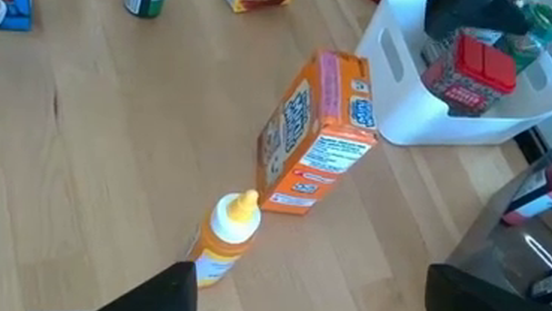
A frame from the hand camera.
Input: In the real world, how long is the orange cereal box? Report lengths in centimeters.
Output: Looks like 13.7 centimeters.
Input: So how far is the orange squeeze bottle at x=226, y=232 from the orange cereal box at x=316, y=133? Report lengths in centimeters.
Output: Close to 8.8 centimeters.
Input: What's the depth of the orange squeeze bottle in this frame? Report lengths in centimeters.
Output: 28.0 centimeters from the camera.
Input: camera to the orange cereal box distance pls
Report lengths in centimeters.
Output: The camera is 31.1 centimeters from the orange cereal box.
